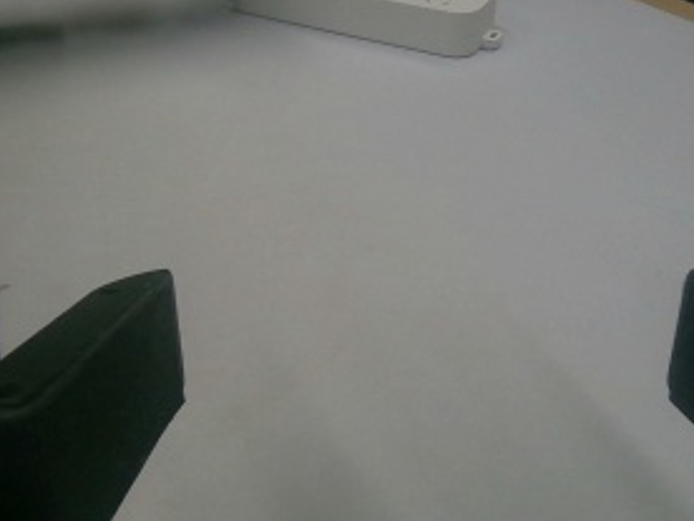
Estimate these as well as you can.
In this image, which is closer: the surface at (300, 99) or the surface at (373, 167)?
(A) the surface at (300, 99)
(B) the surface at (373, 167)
B
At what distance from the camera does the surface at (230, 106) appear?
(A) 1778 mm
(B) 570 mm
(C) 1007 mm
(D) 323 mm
D
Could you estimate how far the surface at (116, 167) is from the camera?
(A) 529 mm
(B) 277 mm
B
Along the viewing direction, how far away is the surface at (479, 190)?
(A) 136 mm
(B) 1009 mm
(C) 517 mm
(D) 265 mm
D
